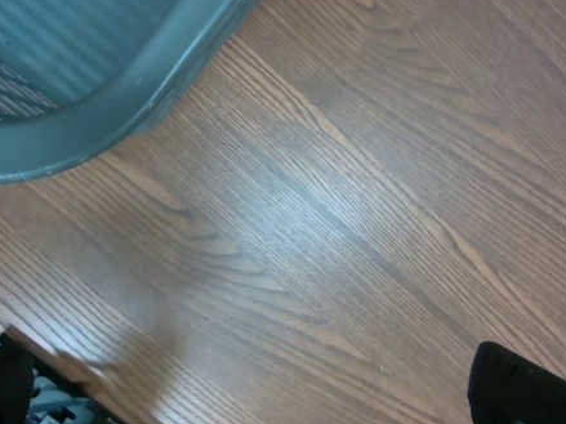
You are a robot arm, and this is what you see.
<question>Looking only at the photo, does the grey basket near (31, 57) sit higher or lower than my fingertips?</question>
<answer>higher</answer>
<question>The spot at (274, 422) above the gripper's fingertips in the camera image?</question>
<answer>no</answer>
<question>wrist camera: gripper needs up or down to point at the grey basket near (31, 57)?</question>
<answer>up</answer>
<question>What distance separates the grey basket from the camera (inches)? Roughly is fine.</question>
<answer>15 inches</answer>
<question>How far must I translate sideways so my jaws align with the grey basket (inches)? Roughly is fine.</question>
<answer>left by 8 inches</answer>
